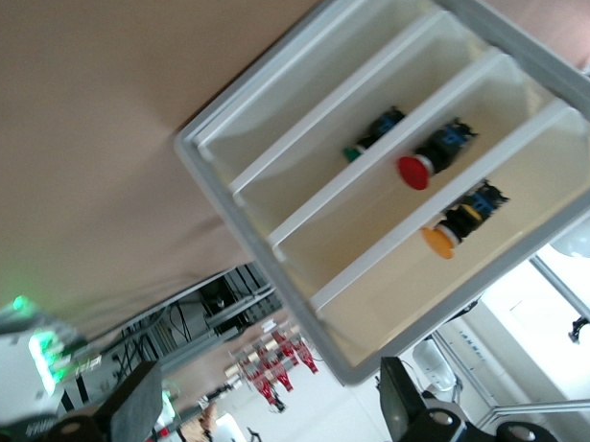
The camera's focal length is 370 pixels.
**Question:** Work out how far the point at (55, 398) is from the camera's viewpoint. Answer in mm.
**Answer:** about 513 millimeters

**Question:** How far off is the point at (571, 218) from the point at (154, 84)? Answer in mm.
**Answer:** about 338 millimeters

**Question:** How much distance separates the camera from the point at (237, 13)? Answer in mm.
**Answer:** about 316 millimeters

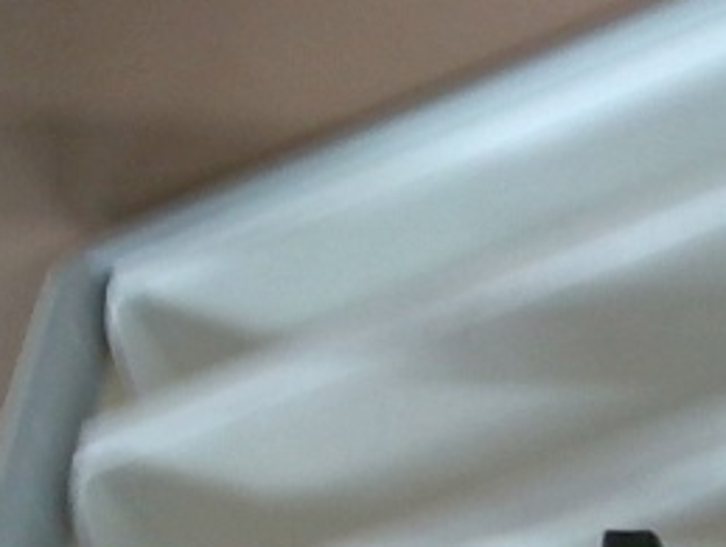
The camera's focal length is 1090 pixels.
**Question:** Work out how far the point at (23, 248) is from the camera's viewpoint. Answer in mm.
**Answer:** about 336 millimeters

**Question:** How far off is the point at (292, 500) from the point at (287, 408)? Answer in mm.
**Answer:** about 29 millimeters

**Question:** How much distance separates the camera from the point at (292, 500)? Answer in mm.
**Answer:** about 271 millimeters

